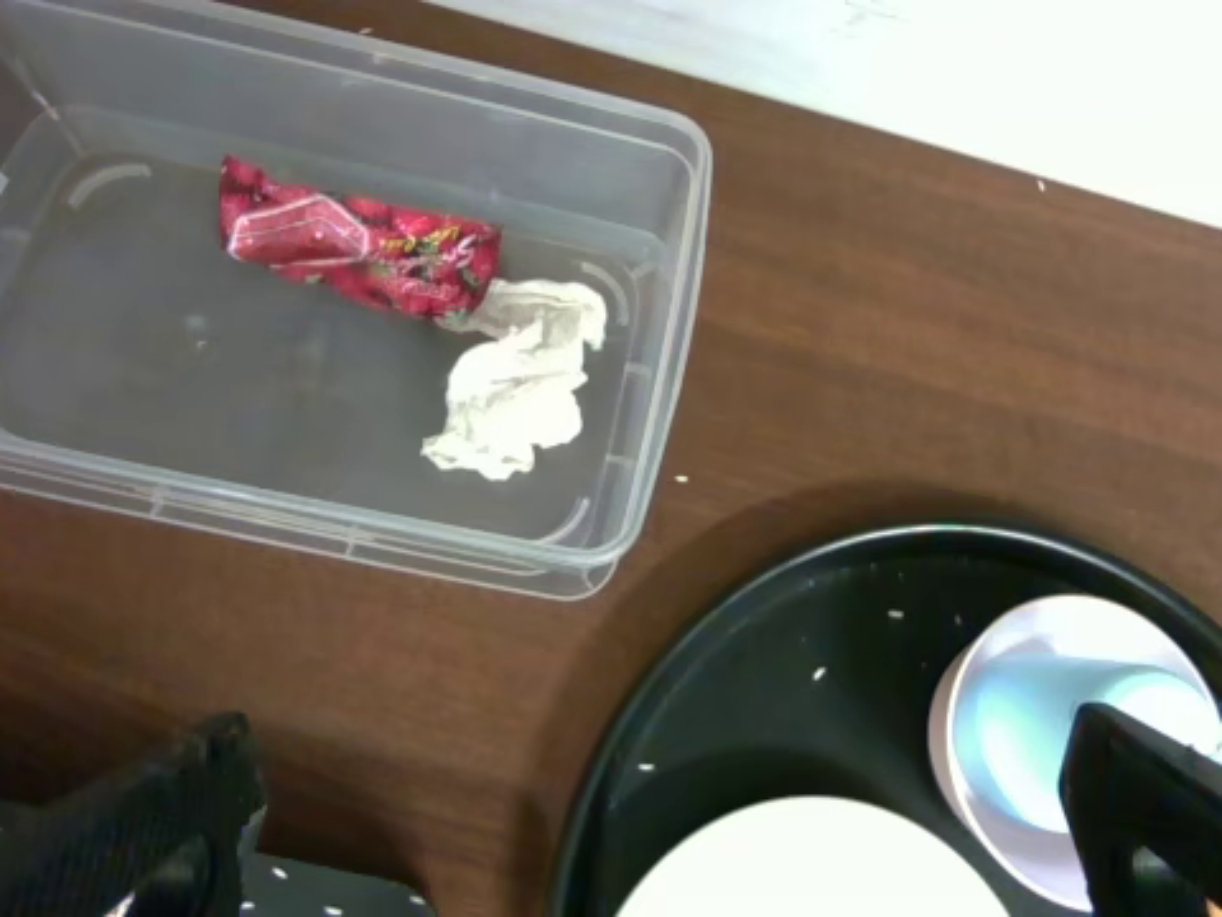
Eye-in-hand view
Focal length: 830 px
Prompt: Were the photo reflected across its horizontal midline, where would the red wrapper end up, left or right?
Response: left

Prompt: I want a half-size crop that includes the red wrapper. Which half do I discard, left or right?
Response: right

